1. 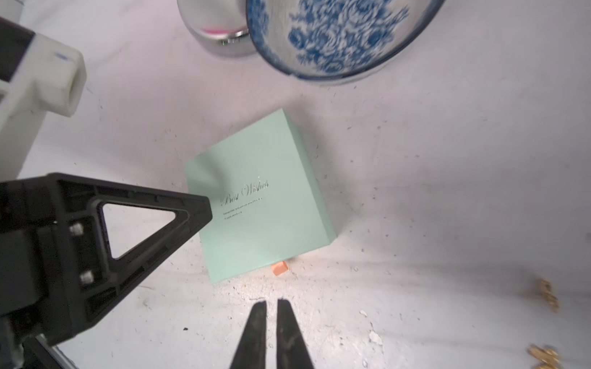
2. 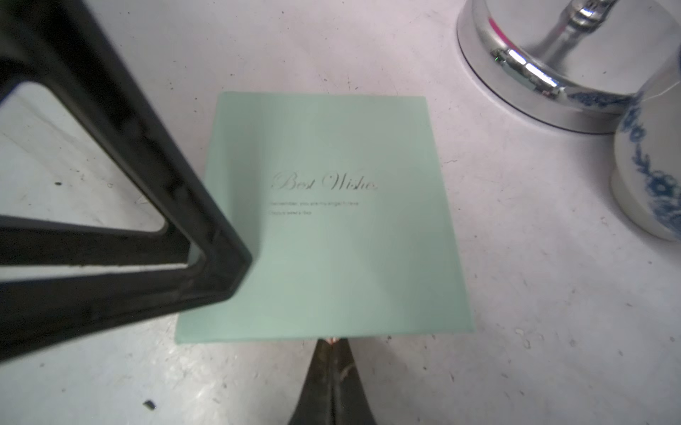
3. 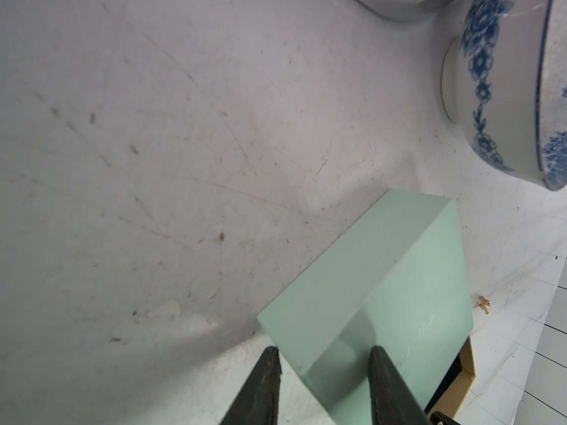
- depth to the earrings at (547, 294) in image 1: 159 millimeters
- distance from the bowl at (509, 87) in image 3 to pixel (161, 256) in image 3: 137 millimeters
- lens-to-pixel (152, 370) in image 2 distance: 94 millimeters
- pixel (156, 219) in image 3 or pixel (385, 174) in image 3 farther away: pixel (385, 174) in image 3
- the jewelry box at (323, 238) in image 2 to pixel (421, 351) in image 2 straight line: 66 millimeters
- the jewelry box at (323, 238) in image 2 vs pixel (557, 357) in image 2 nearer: the jewelry box at (323, 238) in image 2
